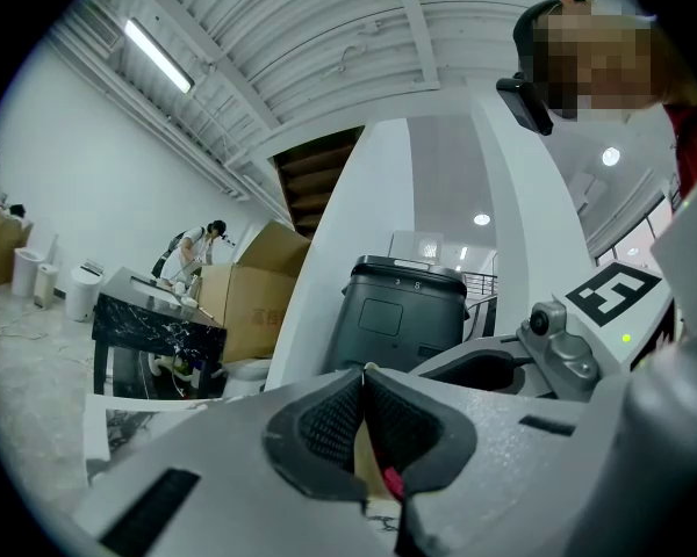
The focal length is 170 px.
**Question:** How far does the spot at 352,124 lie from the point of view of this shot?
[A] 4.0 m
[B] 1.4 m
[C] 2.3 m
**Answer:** B

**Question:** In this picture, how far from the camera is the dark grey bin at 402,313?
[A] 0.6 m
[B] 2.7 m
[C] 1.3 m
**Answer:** A

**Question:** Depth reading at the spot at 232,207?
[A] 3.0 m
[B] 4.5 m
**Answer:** A

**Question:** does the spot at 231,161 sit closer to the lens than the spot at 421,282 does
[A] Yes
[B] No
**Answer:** B

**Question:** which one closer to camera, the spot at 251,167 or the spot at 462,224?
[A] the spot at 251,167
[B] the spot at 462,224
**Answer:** A

